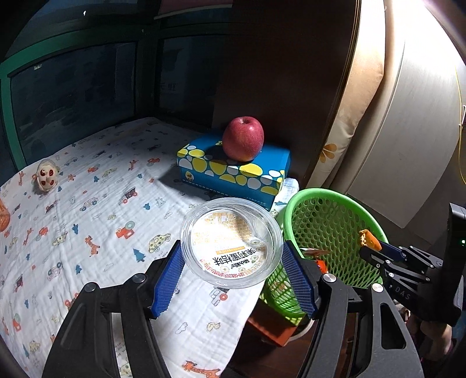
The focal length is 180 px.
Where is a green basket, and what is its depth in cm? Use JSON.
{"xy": [319, 218], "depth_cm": 42.0}
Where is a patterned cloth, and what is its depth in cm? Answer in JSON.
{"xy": [115, 210], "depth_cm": 32.5}
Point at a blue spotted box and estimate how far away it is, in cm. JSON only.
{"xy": [204, 164], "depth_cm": 35.1}
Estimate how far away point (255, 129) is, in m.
0.315
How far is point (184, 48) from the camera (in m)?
0.513
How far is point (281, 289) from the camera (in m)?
0.337
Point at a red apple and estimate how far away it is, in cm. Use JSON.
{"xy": [243, 135], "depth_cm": 30.6}
